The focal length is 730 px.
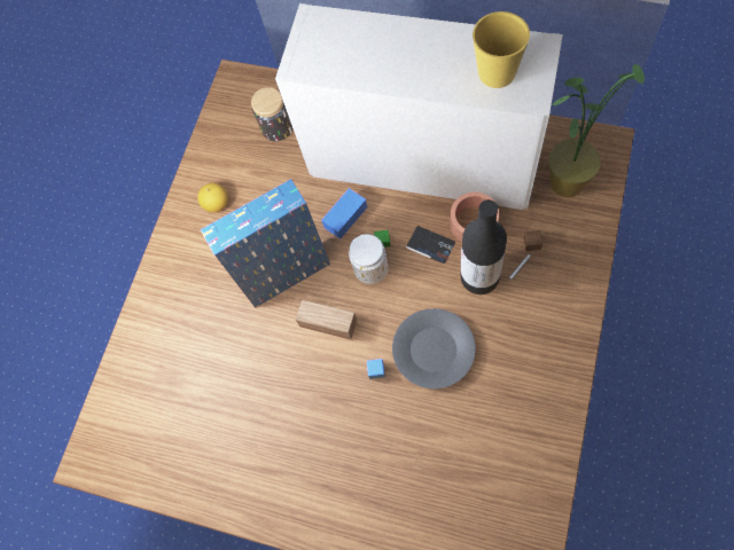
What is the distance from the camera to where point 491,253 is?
1.231 metres

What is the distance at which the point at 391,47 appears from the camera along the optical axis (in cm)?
123.5

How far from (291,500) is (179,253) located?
0.552 meters

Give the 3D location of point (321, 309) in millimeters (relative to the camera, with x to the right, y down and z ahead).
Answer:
(-86, 66, 1381)

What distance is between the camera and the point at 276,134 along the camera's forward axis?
1.552 meters

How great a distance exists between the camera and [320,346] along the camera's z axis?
140.5cm

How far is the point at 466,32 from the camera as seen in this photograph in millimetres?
1230

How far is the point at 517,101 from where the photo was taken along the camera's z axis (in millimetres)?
1172

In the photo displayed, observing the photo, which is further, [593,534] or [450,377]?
[593,534]

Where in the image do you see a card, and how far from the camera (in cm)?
(430,244), 145.8 cm

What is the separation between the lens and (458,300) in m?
1.410

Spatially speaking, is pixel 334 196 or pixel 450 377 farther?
pixel 334 196

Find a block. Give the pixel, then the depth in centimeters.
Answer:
[344, 213], 146.2 centimeters

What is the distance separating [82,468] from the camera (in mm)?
1366

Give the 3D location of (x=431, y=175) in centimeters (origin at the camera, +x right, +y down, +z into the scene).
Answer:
(12.6, -19.3, 142.1)

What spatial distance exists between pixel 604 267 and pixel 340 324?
0.523m

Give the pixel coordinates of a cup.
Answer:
(499, 41)

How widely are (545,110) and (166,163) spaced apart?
161.3cm

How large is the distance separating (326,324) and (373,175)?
326mm

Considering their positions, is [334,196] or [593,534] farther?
[593,534]
